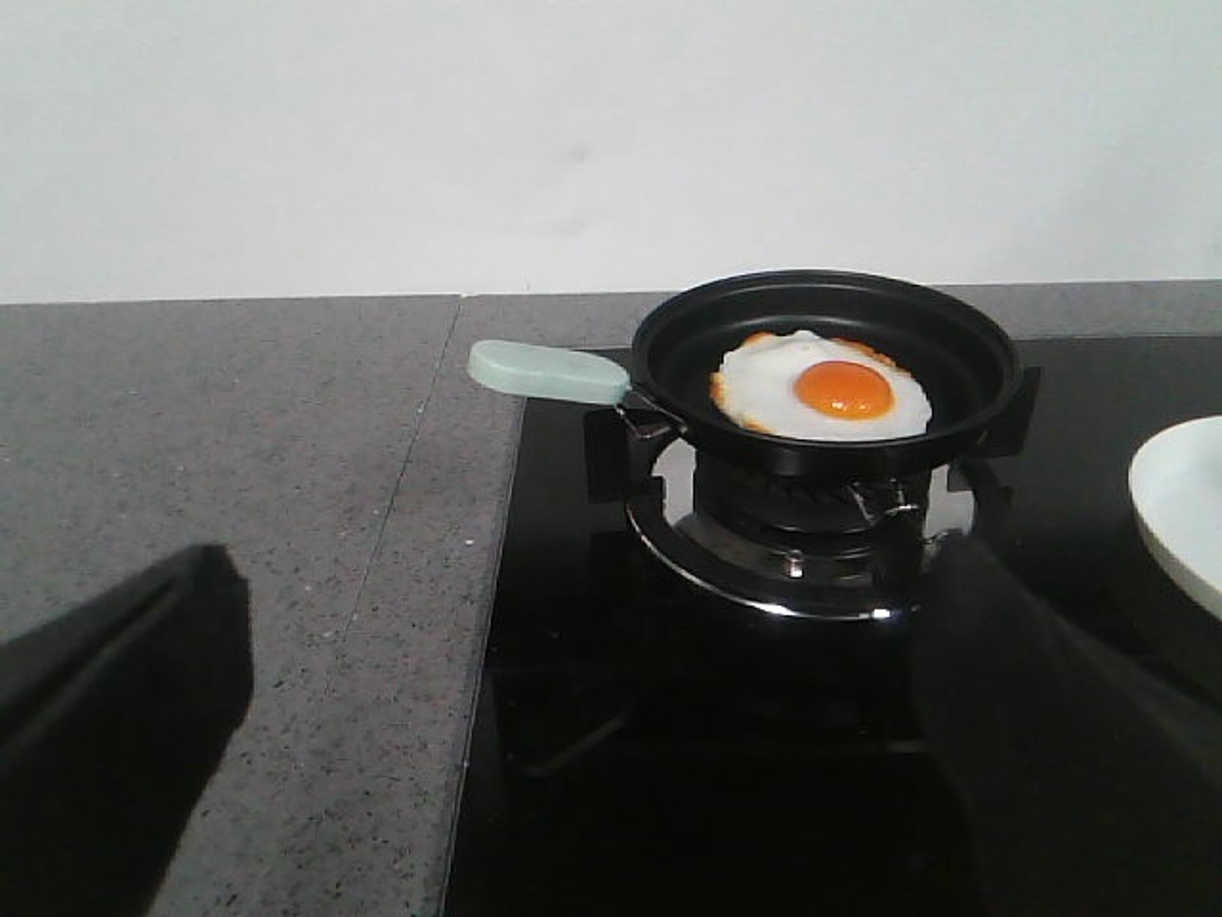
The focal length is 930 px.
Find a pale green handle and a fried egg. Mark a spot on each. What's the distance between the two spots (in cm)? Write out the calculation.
Pale green handle: at (531, 371), depth ≈ 34.1 cm
Fried egg: at (799, 386), depth ≈ 41.3 cm
Gap in the image plane ≈ 11.2 cm
Depth gap = 41.3 - 34.1 = 7.2 cm
Total distance = √(gap in the image plane² + depth gap²) = √(11.2² + 7.2²) = 13.3 cm
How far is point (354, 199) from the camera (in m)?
0.665
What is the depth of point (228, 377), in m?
0.599
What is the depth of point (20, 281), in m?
0.696
